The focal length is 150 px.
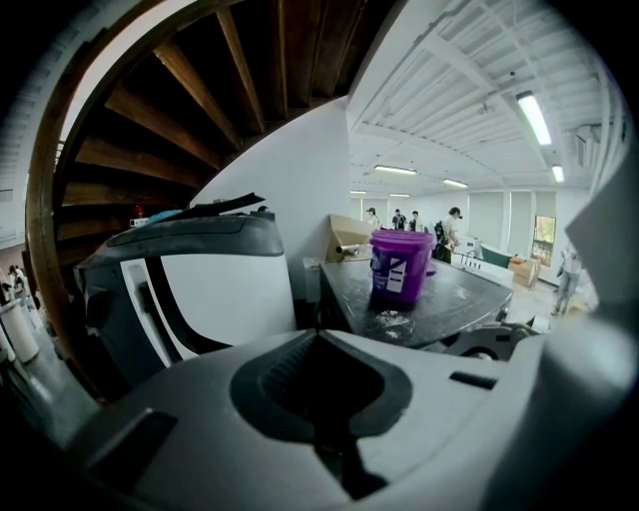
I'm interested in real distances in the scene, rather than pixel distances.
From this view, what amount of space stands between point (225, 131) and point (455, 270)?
1629 millimetres

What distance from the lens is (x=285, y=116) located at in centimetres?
109.9

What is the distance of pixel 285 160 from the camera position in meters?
1.313

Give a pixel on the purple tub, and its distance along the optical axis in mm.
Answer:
[401,264], 309 mm

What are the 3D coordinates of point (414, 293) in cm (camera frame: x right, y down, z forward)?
(24.1, 9.6, 32.7)

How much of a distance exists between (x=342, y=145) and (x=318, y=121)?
1.195 feet

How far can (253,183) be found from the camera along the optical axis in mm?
1322

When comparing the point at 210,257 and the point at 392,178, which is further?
the point at 392,178

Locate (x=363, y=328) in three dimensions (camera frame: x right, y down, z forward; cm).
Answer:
(8.7, 13.6, 25.5)

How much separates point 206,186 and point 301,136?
107.0 centimetres

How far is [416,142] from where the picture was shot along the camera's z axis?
2.021 metres

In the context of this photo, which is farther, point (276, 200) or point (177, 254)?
point (276, 200)

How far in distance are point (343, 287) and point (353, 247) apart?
63.1 centimetres

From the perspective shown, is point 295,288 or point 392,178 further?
point 392,178

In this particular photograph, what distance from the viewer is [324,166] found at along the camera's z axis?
1407 mm

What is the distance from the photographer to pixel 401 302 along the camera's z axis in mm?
328

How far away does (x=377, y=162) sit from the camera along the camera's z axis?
127.81 inches

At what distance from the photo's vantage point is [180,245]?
22.5cm
